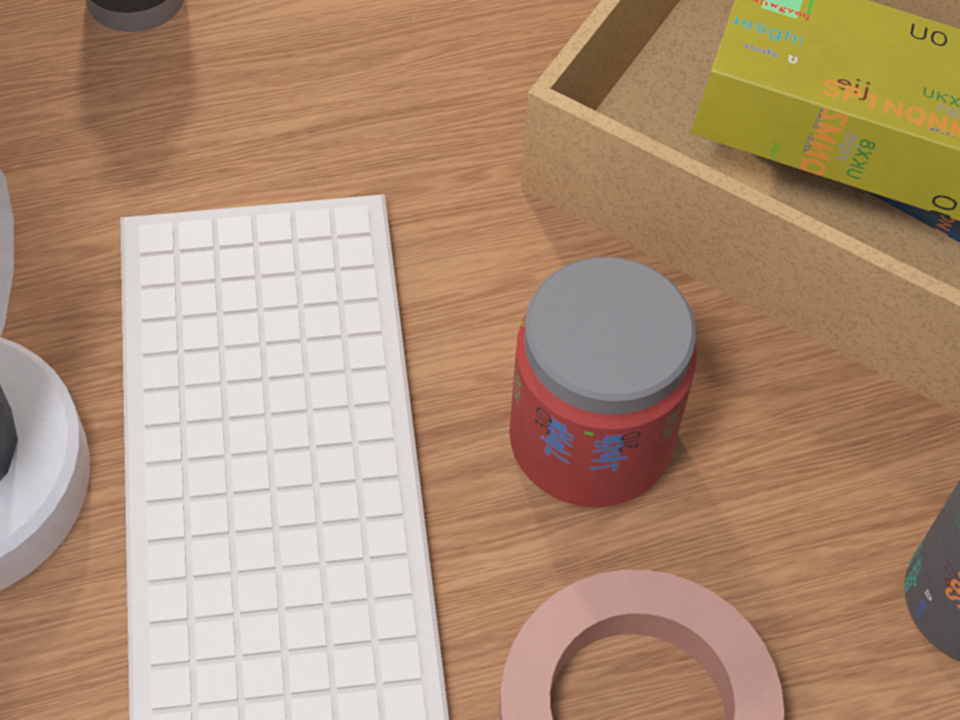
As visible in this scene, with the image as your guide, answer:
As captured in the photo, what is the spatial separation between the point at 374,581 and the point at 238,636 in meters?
0.062

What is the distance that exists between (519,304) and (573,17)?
0.625 ft

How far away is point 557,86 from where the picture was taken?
2.527ft

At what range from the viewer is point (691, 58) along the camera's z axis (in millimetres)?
868

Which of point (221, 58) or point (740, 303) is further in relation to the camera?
point (221, 58)

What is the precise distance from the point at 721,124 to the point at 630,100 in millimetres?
110

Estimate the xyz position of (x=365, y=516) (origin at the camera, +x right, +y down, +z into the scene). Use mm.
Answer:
(-50, 69, 712)

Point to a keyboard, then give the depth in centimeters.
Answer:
(272, 470), 72.2 centimeters

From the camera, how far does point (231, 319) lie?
2.491 ft

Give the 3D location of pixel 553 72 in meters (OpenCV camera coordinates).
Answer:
(0.035, -0.136, 0.767)

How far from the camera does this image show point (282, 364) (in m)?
0.747

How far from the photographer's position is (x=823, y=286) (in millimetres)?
746

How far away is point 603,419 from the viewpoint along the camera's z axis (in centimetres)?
66.2

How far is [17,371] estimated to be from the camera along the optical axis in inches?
28.40

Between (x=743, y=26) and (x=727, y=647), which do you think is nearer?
(x=727, y=647)

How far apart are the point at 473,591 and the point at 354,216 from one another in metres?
0.199

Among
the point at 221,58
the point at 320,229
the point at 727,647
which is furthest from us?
the point at 221,58

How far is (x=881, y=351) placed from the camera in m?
0.759
